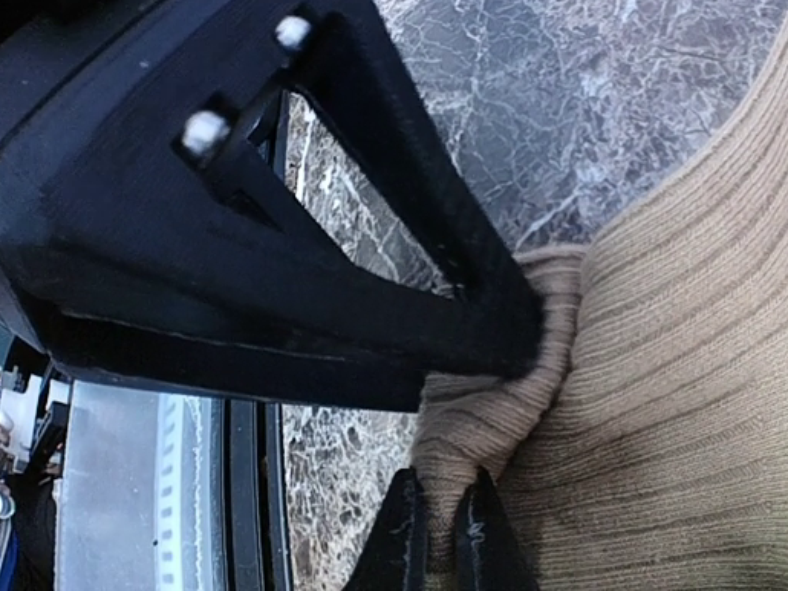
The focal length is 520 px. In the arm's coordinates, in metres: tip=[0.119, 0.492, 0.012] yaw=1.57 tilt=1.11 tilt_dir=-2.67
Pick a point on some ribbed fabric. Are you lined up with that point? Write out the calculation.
Ribbed fabric: pixel (741, 429)
Spot straight below the gripper: (442, 490)
Gap right in the picture ≈ 0.056 m
Gap up in the picture ≈ 0.006 m
Picture right, in the arm's axes = (cos(yaw), sin(yaw)) = (cos(1.57), sin(1.57)) = (0.001, 1.000)
Picture up, in the arm's axes = (-sin(yaw), cos(yaw)) = (-1.000, 0.001)
Move = gap right * picture right + gap up * picture up = 0.056 * (0.001, 1.000) + 0.006 * (-1.000, 0.001) = (-0.006, 0.056) m
Goal = tip + move = (0.119, 0.492) + (-0.006, 0.056) = (0.113, 0.548) m
Distance to move = sqrt((-0.006)^2 + 0.056^2) = 0.056 m
Lined up (within 0.02 m)? 0.056 >= 0.02, so no
